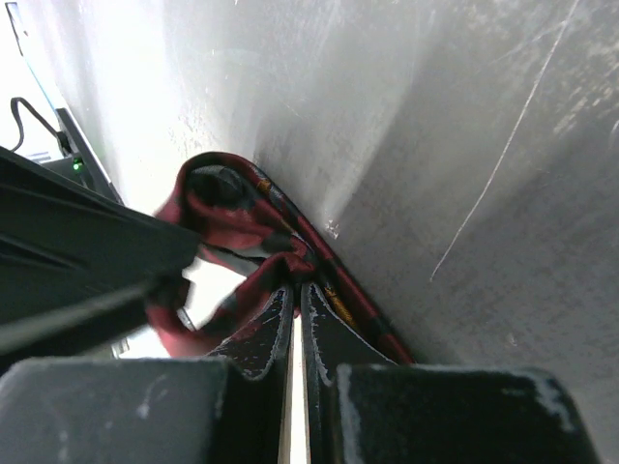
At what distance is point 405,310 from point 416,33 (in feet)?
0.25

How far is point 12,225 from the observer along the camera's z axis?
10.1cm

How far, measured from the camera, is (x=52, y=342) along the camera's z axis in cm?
11.4

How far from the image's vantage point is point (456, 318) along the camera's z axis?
0.10m

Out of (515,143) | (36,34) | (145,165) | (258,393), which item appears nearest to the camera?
(258,393)

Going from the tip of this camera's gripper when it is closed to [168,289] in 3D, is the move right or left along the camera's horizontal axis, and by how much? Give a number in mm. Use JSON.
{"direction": "left", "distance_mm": 44}

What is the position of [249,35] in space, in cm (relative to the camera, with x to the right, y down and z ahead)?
(-2.1, -6.9, 13.0)

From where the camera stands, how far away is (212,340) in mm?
124

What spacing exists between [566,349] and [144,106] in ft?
0.81

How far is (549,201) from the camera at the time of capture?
2.93 inches

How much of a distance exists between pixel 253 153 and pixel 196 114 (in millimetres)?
50

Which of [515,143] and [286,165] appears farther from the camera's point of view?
[286,165]

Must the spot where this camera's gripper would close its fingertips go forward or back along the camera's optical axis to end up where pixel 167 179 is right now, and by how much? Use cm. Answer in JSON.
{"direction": "forward", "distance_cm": 10.3}

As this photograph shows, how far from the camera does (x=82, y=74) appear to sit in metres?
0.34

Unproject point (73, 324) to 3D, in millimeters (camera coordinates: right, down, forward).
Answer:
(-71, 27, 113)

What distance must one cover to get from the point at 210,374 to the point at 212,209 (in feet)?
0.40

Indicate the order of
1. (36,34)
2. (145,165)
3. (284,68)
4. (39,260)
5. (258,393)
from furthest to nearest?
(36,34) → (145,165) → (284,68) → (39,260) → (258,393)

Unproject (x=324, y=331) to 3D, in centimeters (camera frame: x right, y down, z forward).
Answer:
(0.4, 2.4, 9.3)

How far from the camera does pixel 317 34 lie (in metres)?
0.11

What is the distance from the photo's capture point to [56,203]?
11.0 centimetres

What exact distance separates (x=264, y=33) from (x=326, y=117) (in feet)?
0.12

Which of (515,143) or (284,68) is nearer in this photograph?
(515,143)

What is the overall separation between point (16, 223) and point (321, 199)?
0.09 m

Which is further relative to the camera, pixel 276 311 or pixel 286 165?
pixel 286 165

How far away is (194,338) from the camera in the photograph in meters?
0.12

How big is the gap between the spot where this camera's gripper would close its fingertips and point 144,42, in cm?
16.0

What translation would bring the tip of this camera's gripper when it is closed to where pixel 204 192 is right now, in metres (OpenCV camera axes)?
(-0.039, -0.037, 0.004)
